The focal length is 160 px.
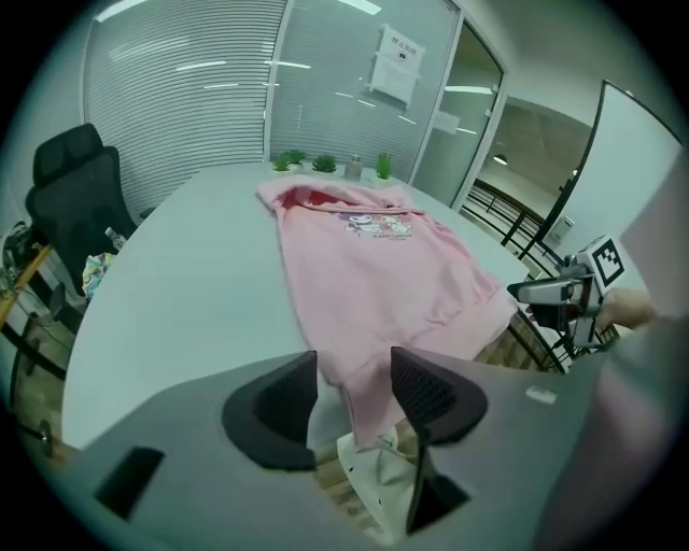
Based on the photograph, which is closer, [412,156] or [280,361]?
[280,361]

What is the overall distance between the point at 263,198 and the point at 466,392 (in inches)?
14.79

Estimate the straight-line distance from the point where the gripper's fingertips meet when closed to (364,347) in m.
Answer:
0.028

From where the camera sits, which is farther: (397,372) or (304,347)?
(304,347)

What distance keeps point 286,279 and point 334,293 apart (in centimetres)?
5.9

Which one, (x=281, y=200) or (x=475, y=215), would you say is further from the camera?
(x=475, y=215)

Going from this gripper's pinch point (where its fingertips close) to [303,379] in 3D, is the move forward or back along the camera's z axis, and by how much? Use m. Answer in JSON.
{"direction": "back", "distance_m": 0.035}

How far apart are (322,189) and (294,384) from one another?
0.327m

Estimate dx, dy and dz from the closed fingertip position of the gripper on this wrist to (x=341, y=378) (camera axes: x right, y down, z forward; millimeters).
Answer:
(-14, 30, 4)

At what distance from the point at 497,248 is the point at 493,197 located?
2008 millimetres

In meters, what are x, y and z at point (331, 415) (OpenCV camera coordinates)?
(-0.013, 0.105, 0.096)

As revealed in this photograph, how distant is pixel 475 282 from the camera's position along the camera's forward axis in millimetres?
231

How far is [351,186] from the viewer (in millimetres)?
360

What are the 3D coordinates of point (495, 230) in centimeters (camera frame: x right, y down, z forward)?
(200.3, -57.6, 174.4)

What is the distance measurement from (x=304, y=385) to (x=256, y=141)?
1047mm

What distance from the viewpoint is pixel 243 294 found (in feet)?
0.507

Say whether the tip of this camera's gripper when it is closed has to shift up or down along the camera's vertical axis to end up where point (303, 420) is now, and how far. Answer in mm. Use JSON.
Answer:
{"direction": "down", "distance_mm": 30}

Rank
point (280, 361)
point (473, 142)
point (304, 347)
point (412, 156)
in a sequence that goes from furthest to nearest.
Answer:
1. point (473, 142)
2. point (412, 156)
3. point (304, 347)
4. point (280, 361)

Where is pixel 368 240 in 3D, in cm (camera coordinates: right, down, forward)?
(3.3, -5.5, 27.0)

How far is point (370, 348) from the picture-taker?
0.135m

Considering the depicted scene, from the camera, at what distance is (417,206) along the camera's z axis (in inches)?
19.84

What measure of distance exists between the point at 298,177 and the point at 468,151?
214.9 centimetres

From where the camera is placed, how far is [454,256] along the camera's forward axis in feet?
0.922

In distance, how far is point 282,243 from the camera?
8.42 inches

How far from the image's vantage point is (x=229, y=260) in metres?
0.182

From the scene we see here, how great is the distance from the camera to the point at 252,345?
4.75 inches

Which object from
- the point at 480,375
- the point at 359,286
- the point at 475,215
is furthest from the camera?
the point at 475,215
